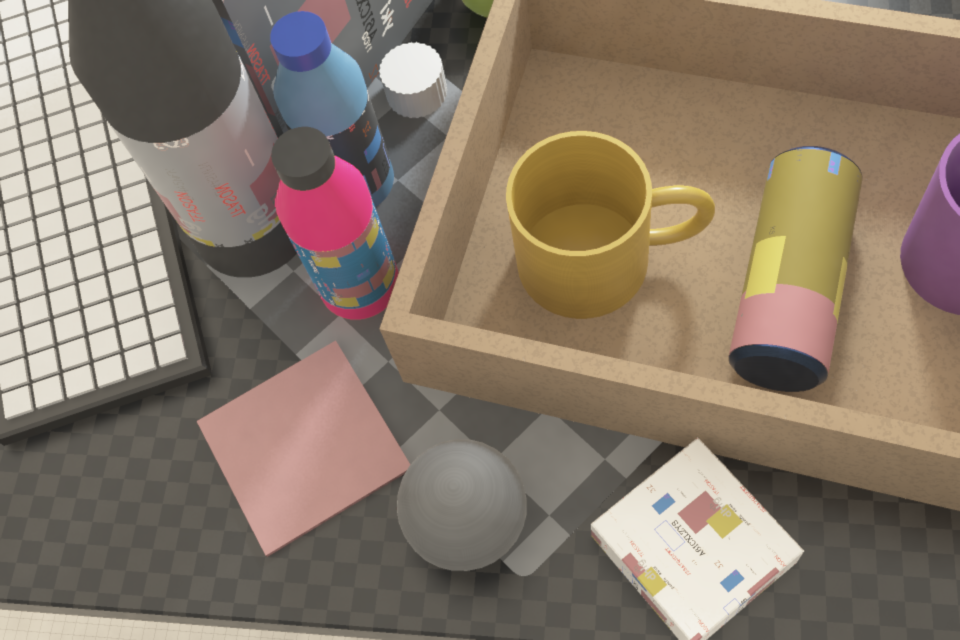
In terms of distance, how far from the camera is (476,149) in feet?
2.197

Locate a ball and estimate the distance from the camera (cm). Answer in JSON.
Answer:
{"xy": [461, 505], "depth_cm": 56.4}

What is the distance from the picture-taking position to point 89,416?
678 mm

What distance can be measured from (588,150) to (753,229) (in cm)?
11.8

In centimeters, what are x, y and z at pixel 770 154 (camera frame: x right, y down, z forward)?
(18.0, -10.2, 70.3)

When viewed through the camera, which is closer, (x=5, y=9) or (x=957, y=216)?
(x=957, y=216)

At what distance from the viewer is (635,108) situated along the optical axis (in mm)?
728

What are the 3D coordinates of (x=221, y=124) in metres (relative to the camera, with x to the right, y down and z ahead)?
(-0.132, -0.100, 0.582)

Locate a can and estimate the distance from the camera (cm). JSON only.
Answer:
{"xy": [796, 270], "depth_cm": 61.0}

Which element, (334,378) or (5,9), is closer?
(334,378)

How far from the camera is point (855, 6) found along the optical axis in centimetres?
65.5

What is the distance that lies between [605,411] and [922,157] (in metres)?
0.261

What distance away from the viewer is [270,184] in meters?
0.648

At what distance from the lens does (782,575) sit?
23.56 inches

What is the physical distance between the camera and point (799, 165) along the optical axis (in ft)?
2.097

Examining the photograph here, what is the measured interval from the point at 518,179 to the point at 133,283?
0.249 metres

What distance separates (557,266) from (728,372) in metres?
0.120

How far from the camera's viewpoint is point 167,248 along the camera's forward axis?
2.325 ft

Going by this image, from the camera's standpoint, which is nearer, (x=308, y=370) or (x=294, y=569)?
(x=294, y=569)
